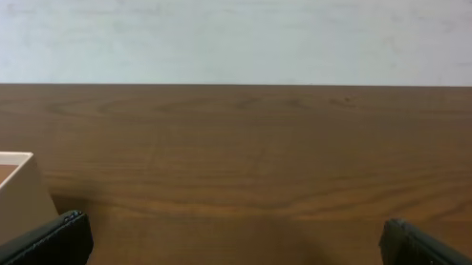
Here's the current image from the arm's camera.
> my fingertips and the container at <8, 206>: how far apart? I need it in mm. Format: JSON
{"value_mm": 198}
